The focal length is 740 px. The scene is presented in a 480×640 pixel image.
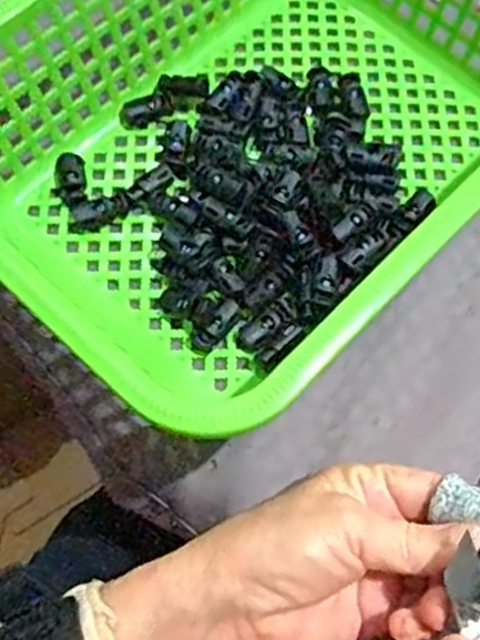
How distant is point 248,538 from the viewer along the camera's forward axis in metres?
0.27

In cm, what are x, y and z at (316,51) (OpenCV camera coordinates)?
(4.5, -15.3, 43.5)

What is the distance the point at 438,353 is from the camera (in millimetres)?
362

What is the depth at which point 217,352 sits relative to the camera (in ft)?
1.18

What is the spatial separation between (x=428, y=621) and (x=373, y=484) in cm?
5.8

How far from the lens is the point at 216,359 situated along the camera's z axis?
35.9cm

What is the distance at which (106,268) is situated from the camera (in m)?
0.38

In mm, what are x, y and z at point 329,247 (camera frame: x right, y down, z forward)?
(44, -35, 364)

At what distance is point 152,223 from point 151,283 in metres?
0.03

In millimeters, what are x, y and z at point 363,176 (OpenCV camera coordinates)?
(64, -73, 385)

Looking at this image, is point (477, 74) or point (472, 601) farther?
point (477, 74)

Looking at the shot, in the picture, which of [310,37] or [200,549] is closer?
[200,549]

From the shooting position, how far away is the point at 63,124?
1.304ft

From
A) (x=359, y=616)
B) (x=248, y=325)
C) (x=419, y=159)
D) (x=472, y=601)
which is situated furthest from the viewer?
(x=419, y=159)

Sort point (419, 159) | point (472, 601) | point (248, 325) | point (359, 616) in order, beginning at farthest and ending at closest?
1. point (419, 159)
2. point (248, 325)
3. point (359, 616)
4. point (472, 601)

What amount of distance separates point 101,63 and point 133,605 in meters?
0.27

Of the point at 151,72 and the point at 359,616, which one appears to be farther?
the point at 151,72

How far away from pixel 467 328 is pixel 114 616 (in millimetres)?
215

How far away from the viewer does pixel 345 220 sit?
37.0 cm

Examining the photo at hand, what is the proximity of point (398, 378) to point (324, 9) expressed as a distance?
0.23 m

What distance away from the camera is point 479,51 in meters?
0.41

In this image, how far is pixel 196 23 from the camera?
0.42 m

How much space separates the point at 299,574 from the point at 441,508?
0.215 ft
